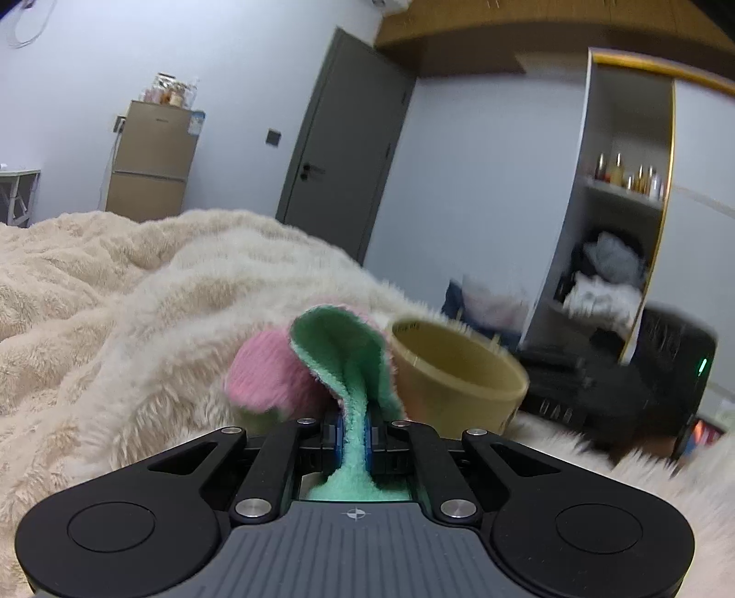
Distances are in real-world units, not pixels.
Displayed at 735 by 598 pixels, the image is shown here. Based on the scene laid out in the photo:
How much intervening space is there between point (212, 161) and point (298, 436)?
208.0cm

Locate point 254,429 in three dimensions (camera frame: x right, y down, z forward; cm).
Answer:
(-4.2, 4.3, 13.8)

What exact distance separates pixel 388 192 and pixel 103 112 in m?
1.99

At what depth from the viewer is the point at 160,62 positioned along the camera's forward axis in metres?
1.24

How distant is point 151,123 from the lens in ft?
3.70

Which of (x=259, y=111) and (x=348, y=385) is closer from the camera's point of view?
(x=348, y=385)

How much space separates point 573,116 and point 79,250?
212.1cm

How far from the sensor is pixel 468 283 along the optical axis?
160.0 centimetres

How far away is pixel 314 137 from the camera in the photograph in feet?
6.51

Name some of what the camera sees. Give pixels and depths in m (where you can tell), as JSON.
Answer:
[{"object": "dark box", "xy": [653, 382]}, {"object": "cloth", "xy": [340, 350], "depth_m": 0.137}, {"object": "mug", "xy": [455, 373]}]

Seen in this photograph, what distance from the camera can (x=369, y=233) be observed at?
2547mm

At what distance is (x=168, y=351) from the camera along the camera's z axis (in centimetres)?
15.3

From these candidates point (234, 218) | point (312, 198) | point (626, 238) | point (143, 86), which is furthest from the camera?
point (312, 198)

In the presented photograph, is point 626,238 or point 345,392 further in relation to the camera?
point 626,238

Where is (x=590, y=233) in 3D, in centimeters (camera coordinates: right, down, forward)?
(105.0, -41.7, 123.3)

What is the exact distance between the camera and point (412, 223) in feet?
7.24

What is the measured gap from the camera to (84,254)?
1.748 ft

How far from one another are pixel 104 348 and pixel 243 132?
1831 millimetres
